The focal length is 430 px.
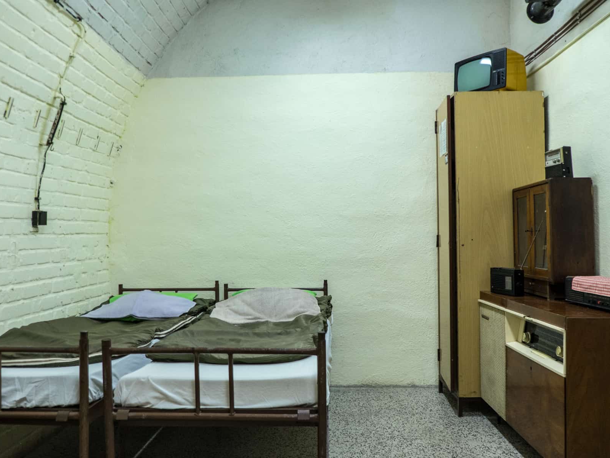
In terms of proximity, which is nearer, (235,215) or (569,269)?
(569,269)

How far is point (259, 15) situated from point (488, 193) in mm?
2436

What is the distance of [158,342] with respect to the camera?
226 centimetres

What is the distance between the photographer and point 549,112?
9.73ft

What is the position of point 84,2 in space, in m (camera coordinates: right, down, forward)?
(-1.37, -1.40, 2.66)

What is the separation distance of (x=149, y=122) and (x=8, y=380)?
7.95 ft

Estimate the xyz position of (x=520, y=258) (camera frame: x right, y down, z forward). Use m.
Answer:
(1.42, 0.19, 2.80)

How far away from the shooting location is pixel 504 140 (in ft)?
9.60

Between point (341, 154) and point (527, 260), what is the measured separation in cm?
165

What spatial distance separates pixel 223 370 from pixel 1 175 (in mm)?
1804

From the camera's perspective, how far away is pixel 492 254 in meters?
2.93

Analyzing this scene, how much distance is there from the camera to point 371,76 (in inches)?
142

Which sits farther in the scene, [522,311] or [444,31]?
[444,31]

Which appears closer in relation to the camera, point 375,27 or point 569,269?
point 569,269

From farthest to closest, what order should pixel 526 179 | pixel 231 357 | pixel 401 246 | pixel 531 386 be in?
pixel 401 246 > pixel 526 179 > pixel 531 386 > pixel 231 357

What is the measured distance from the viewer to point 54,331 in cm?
250

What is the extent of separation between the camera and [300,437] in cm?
261

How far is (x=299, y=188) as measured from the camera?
361 centimetres

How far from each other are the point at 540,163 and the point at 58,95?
3.26 meters

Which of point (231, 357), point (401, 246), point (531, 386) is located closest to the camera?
point (231, 357)

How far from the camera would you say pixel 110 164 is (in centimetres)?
364

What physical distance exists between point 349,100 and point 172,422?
2771 mm

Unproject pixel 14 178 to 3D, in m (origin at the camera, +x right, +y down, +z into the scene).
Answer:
(-1.77, -0.31, 2.62)
